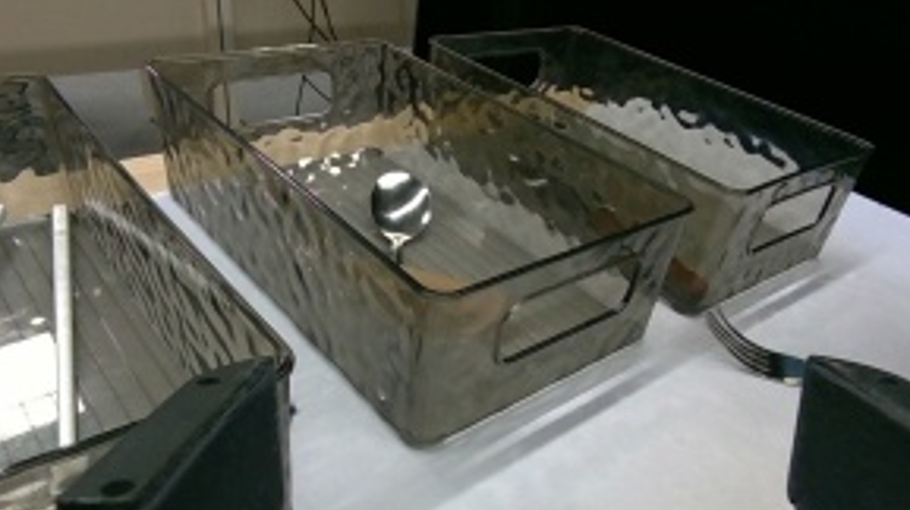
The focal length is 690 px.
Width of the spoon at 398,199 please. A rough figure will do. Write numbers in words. Three centimetres.
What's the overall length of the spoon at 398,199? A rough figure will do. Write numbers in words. Four centimetres.
